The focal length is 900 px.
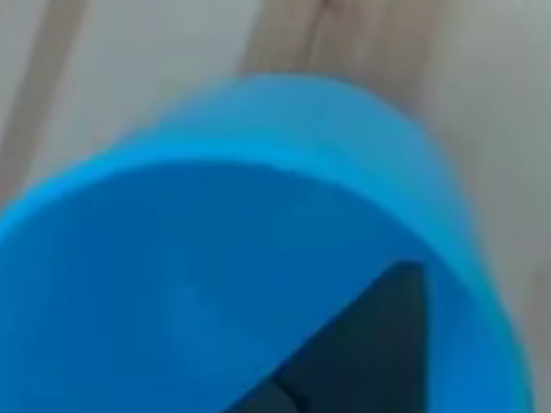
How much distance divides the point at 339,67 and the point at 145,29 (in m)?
0.04

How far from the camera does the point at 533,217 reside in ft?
0.68

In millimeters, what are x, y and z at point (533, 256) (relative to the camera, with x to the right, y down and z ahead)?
(61, 12, 209)

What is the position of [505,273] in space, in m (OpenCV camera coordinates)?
(0.055, 0.016, 0.210)

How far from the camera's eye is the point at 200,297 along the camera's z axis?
0.691 feet

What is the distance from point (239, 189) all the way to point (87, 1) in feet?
0.18

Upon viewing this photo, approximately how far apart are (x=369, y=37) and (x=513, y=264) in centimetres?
6.4

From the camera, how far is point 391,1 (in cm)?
19.7

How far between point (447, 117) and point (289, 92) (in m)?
0.04

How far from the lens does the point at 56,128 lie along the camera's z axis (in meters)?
0.21

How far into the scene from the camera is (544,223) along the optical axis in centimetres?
20.6

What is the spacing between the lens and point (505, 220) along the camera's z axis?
20.7 centimetres

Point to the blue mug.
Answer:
[203, 370]

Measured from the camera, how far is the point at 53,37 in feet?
0.69

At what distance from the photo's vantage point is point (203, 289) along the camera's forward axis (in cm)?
21.1
